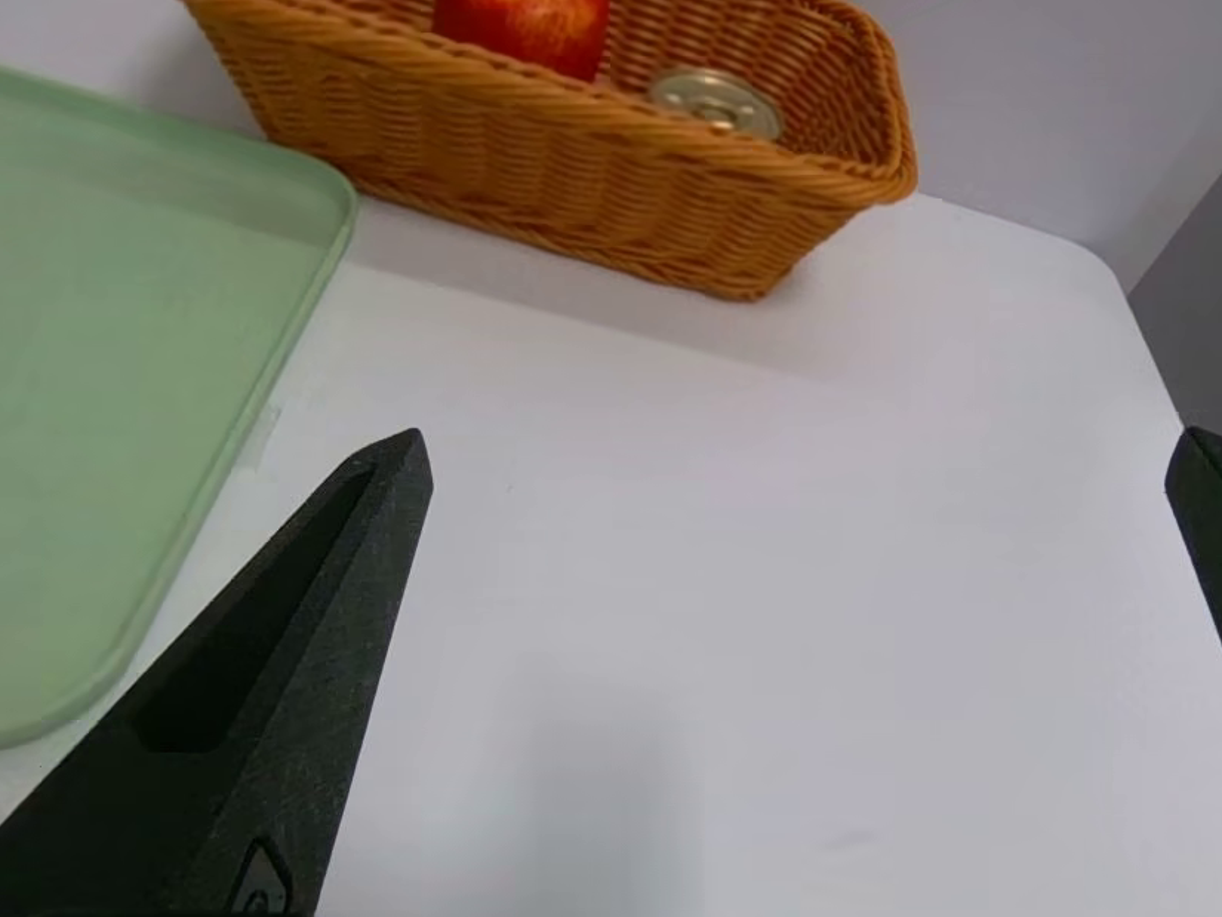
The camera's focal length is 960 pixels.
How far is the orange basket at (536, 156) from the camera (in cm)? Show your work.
Actual size ≈ 26.2 cm
Edges: (265, 131), (908, 131)
Size in pixels = 908 - 265 = 643 px
Depth = focal length * actual size / size in pixels = 960 * 26.2 / 643 = 39.1 cm
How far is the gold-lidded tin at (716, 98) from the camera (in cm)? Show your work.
Actual size ≈ 6.3 cm
Edges: (661, 74), (782, 126)
Size in pixels = sqrt((782 - 661)^2 + (126 - 74)^2) = 132 px
Depth = focal length * actual size / size in pixels = 960 * 6.3 / 132 = 45.8 cm
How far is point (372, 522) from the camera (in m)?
0.10
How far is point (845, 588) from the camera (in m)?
0.34
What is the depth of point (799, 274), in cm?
47.1
